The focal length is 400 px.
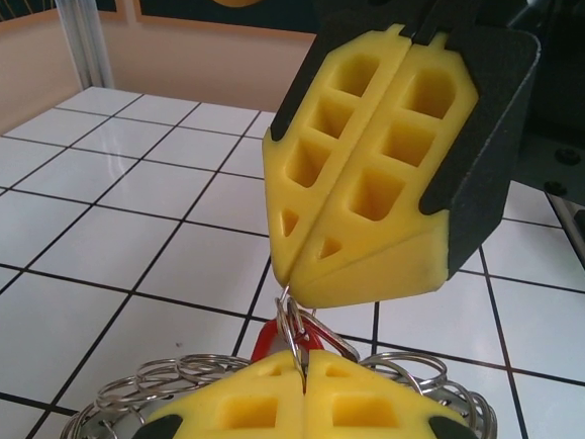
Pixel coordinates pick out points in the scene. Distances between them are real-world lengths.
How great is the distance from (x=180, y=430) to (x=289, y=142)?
6.6 centimetres

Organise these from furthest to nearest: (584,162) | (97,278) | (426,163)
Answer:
(97,278) → (584,162) → (426,163)

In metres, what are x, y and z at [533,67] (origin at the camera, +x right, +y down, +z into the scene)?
(0.046, -0.029, 0.076)

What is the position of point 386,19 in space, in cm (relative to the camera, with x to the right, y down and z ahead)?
(2.3, -4.8, 9.6)

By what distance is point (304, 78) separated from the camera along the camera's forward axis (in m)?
0.102

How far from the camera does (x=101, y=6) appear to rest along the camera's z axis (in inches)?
25.87

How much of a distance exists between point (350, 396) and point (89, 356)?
0.884 feet

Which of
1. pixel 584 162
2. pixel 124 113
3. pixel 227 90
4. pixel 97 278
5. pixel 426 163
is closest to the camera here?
pixel 426 163

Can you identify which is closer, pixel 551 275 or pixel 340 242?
pixel 340 242

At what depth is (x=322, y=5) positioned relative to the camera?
125 mm

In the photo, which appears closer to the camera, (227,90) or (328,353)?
(328,353)

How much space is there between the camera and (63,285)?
1.090ft

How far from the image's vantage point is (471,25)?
3.30 inches

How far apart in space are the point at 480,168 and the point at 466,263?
13.00 inches

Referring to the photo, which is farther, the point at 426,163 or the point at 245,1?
the point at 245,1

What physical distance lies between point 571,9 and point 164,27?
2.221 ft

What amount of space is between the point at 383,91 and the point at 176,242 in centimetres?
32.3

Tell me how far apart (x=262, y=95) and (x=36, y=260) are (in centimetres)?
44.4

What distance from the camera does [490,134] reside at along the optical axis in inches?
3.00

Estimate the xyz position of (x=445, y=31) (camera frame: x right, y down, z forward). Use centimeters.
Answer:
(3.4, -4.1, 8.8)

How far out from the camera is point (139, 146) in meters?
0.527

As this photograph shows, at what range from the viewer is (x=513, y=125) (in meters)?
0.082

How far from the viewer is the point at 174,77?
2.286ft
